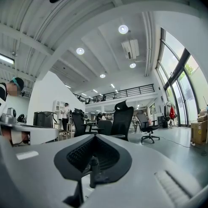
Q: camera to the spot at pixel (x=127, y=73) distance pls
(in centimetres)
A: Close to 584.7 centimetres.
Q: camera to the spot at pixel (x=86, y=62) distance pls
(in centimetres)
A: Close to 513.4 centimetres.
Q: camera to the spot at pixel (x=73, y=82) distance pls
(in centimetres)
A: Close to 717.1 centimetres.
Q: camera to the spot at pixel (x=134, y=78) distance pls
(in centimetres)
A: Close to 559.4 centimetres.
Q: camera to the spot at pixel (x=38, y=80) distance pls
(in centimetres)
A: Close to 184.0 centimetres.
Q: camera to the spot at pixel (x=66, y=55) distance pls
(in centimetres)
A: Close to 405.2 centimetres.
